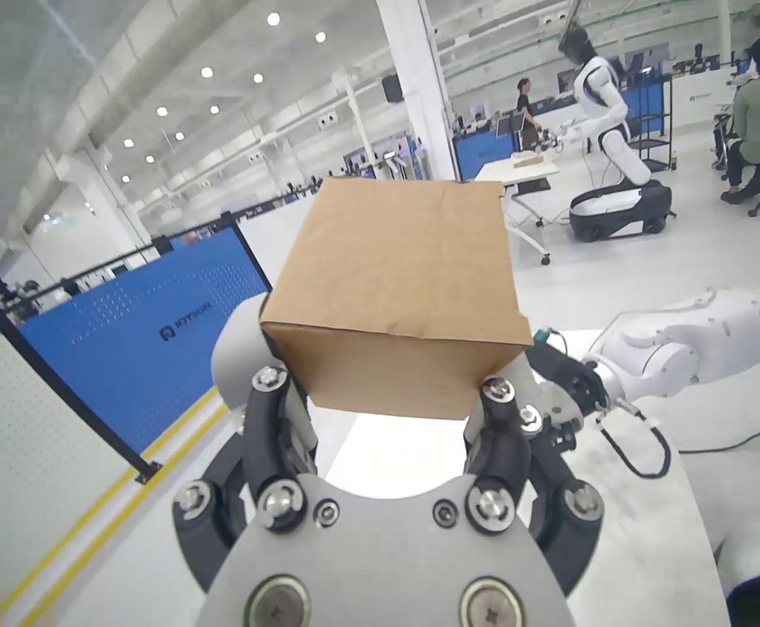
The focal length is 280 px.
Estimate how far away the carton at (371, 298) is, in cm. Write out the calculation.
True span ≈ 7.5 cm
Edges: (270, 296), (517, 301)
Apparent span = √((517 − 270)² + (301 − 296)²) = 247 px
Distance from the camera = focal length × true span ÷ apparent span = 280 × 7.5 ÷ 247 = 8.5 cm
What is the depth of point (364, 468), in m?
0.557
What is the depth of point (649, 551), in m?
0.315
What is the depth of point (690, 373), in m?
0.340
